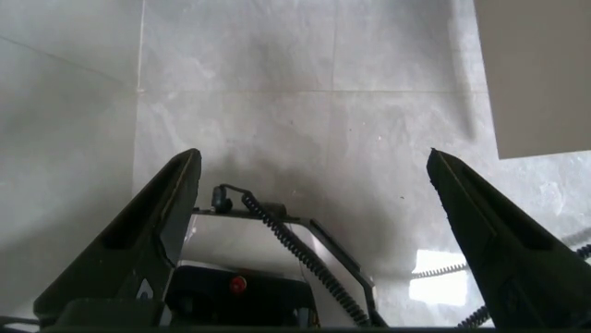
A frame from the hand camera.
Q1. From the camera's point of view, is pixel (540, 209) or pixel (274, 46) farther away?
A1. Pixel (274, 46)

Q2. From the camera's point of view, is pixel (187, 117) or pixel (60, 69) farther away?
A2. Pixel (187, 117)

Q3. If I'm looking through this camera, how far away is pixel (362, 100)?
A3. 28.4 inches

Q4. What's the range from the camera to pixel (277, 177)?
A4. 30.0 inches

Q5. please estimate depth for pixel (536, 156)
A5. 24.9 inches

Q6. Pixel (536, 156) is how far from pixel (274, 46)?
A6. 25.5 inches

